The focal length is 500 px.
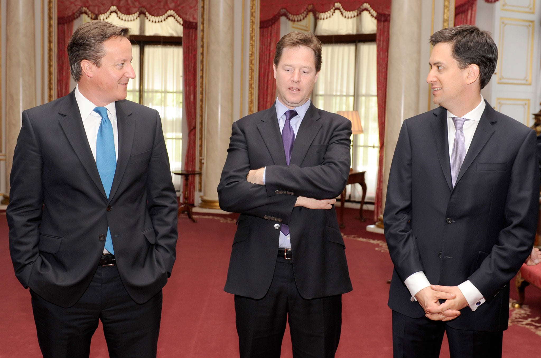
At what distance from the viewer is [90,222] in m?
1.89

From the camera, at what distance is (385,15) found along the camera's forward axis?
28.7 feet

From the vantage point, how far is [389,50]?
22.4 feet

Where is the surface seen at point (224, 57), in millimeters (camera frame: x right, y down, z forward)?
(-792, -2089, 8633)

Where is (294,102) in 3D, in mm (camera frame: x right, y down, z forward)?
(102, -331, 2160)

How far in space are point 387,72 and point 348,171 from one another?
727 centimetres

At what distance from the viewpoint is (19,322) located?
12.6 feet

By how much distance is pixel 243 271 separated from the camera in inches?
83.0

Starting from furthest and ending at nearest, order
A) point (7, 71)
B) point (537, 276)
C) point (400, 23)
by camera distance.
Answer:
point (7, 71)
point (400, 23)
point (537, 276)

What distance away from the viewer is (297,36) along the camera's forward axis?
2.13 meters

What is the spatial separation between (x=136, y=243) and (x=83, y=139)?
0.45m

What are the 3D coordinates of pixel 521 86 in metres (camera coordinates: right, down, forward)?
(3.68, -1.35, 7.36)

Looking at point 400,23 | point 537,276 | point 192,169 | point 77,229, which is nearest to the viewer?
point 77,229

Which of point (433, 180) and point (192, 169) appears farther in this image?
point (192, 169)

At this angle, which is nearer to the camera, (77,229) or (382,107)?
(77,229)

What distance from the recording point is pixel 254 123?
2225mm

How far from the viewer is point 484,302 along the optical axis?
6.17 feet

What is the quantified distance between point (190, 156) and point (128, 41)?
28.0 ft

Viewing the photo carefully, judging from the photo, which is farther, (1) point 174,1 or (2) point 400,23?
(1) point 174,1

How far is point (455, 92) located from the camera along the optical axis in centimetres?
191

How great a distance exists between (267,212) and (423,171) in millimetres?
642

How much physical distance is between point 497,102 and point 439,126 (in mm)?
5930

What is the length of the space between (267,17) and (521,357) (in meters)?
7.23
